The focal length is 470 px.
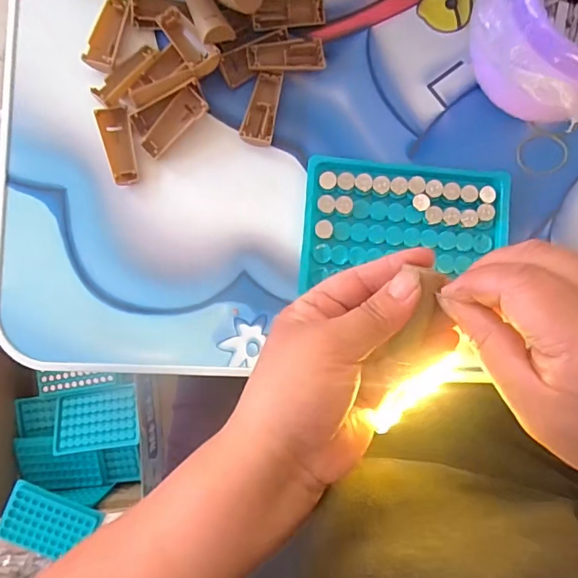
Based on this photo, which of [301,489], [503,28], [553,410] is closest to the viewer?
[553,410]

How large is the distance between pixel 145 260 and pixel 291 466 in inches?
6.63

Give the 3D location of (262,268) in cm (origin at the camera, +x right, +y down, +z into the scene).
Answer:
(-1.8, -1.4, 30.8)

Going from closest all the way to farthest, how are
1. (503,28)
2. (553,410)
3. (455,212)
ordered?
(553,410) < (503,28) < (455,212)

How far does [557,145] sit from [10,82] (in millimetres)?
367

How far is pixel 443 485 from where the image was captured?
26.5cm

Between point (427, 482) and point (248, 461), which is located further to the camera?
point (427, 482)

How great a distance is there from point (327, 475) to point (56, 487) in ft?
2.18

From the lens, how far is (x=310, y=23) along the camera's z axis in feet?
1.04

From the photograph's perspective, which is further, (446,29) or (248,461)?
(446,29)

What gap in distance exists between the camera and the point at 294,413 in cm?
21.0

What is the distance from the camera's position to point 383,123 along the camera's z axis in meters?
0.32

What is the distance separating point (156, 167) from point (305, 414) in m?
0.19

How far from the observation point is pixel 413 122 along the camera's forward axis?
0.32 meters

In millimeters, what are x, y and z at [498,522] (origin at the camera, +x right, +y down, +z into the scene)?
(105, 117, 236)

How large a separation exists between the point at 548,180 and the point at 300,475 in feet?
0.83

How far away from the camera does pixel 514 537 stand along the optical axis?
0.732 feet

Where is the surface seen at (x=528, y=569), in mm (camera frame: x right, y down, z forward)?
(100, 117, 198)

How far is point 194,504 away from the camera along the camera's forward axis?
0.21 m

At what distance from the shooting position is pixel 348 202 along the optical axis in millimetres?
303

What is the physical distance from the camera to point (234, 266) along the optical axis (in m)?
0.31

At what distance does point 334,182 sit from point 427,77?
3.92 inches

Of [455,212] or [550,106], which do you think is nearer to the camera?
[550,106]
